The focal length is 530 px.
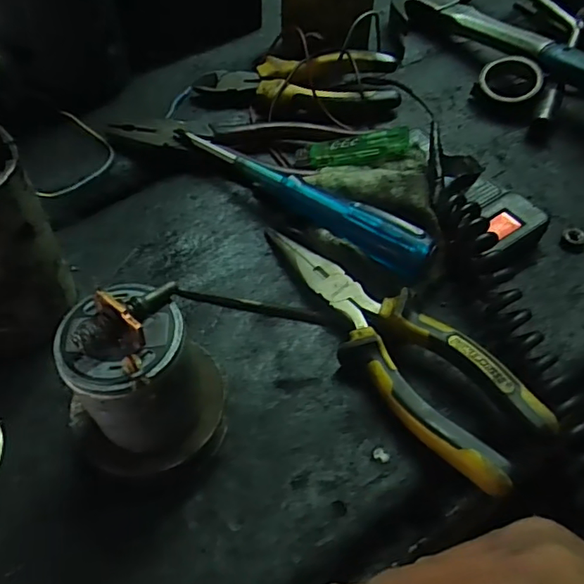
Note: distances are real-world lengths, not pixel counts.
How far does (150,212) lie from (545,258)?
25.9cm

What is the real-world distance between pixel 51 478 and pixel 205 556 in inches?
3.31

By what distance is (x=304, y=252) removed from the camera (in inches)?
12.72

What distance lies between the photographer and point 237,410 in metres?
0.274

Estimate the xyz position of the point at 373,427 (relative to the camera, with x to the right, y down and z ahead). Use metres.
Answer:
(0.041, 0.068, 0.266)

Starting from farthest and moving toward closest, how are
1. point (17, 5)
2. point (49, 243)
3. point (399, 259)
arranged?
1. point (17, 5)
2. point (399, 259)
3. point (49, 243)

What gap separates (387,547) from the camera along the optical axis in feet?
0.811

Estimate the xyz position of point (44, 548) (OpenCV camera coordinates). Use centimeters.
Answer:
(-11.0, 11.4, 23.6)

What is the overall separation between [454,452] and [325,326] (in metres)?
0.103

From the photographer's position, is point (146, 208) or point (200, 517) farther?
point (146, 208)

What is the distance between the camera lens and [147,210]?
0.359m

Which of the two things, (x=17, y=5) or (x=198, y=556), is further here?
(x=17, y=5)

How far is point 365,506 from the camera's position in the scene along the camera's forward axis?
0.792ft

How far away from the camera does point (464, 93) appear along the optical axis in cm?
43.8

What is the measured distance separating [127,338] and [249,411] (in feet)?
0.319

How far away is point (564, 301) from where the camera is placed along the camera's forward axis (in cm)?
31.4

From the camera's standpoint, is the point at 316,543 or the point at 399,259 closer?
the point at 316,543

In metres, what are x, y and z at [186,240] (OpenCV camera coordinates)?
(-0.069, -0.034, 0.346)

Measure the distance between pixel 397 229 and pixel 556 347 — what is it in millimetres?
109

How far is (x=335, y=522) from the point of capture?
0.238m

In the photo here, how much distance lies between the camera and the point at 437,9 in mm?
470

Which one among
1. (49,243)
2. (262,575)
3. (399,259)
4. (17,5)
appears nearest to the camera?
(262,575)
